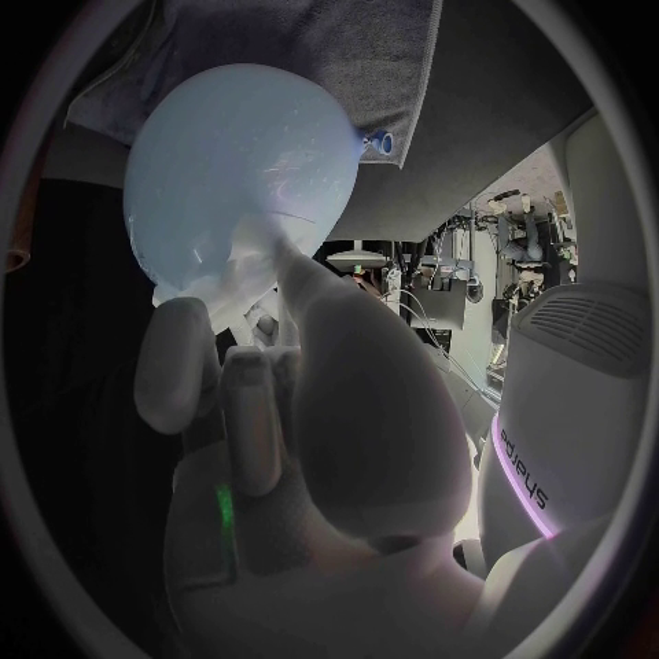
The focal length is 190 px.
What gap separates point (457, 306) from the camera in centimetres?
121.5

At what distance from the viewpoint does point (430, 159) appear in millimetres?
194

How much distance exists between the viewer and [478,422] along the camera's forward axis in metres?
0.351

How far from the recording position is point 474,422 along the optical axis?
1.167ft

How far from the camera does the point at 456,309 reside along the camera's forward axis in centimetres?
122.1

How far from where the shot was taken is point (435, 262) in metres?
1.150

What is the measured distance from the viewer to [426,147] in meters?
0.174

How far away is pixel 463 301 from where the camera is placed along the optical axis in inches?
47.01

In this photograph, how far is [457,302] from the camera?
3.978ft
